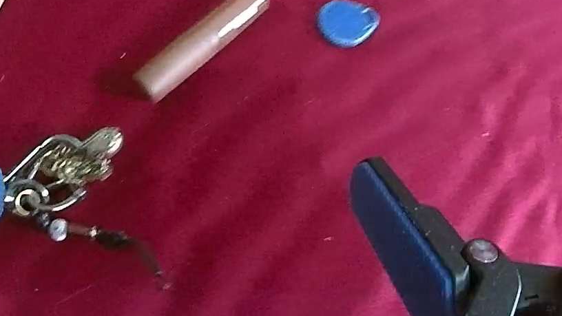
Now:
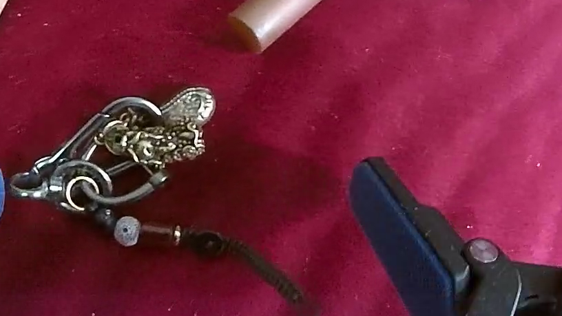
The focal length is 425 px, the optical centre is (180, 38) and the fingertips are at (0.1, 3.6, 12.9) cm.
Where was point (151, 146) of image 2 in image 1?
[73, 170]
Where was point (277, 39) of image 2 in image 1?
[169, 92]
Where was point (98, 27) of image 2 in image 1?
[38, 82]
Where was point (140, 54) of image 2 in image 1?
[68, 102]
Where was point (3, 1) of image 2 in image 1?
out of view
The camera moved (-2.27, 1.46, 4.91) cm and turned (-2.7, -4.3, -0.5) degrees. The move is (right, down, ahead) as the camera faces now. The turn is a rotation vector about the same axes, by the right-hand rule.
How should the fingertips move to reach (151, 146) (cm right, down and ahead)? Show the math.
Same point in image 1: (73, 170)
Lens distortion: too large to triangulate
Estimated depth ≈ 11.6 cm
Right of the camera = (x - centre x) × depth / focal length = (151 - 180) × 11.6 / 425 = -0.8 cm
Down from the camera = (y - centre y) × depth / focal length = (146 - 38) × 11.6 / 425 = 2.9 cm
Offset = (right, down, depth) - fingertips = (-0.8, 2.9, 11.6) - (0.1, 3.6, 12.9) = (-0.9, -0.7, -1.3) cm
Would the fingertips close on that exact spot? yes
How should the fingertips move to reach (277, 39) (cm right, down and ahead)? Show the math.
Same point in image 1: (169, 92)
Lens distortion: small
Corrected for the turn = (169, 92) rotated by (2.7, 4.3, 0.5) degrees = (201, 72)
Shift in x = 201 - 277 = -76 px
Pixels from centre = 201 - 180 = 21 px
Depth = (focal length × move right - pixels from centre × move ahead) / shift = (425 × (-2.27) - 21 × 4.91) / (-76) = (-964.75 - 103.11) / (-76) = -1067.86 / (-76) = 14.1 cm
Right of the camera = (x - centre x) × depth / focal length = (277 - 180) × 14.1 / 425 = 3.2 cm
Down from the camera = (y - centre y) × depth / focal length = (39 - 38) × 14.1 / 425 = 0.0 cm
Offset = (right, down, depth) - fingertips = (3.2, 0.0, 14.1) - (0.1, 3.6, 12.9) = (3.1, -3.6, 1.2) cm
Would the fingertips close on that exact spot? no
